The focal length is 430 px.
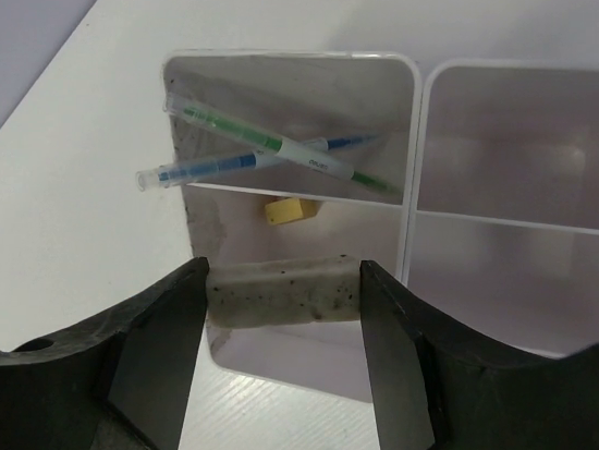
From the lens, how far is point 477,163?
25.1cm

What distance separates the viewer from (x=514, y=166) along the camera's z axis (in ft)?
0.808

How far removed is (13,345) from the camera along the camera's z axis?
35.6 centimetres

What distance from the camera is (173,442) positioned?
0.110m

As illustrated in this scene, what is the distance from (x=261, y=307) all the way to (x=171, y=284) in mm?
36

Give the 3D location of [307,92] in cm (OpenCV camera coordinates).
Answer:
(0.3, -5.8, 18.4)

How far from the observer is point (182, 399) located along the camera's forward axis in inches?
4.60

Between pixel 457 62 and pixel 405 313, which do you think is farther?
pixel 457 62

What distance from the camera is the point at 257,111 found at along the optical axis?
0.204 m

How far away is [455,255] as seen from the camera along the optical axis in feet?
0.845

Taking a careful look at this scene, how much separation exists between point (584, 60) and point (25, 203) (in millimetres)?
406

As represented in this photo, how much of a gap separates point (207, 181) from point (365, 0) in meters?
0.171

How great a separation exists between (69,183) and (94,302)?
9.5cm

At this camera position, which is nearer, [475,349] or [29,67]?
[475,349]

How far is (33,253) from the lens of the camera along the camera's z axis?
0.346 metres

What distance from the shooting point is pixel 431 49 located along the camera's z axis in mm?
257

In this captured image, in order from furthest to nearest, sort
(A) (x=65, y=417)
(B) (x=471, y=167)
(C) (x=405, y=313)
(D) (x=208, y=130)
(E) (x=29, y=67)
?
1. (E) (x=29, y=67)
2. (B) (x=471, y=167)
3. (D) (x=208, y=130)
4. (C) (x=405, y=313)
5. (A) (x=65, y=417)

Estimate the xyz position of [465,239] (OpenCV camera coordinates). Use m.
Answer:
(0.099, 0.008, 0.256)

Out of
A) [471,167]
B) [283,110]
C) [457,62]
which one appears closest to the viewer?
[457,62]

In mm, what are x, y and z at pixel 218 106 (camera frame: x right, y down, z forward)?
(-35, -51, 184)

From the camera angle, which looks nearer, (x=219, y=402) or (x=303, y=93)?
(x=303, y=93)

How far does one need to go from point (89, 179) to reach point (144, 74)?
0.297 feet

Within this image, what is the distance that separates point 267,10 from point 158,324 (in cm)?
25.0
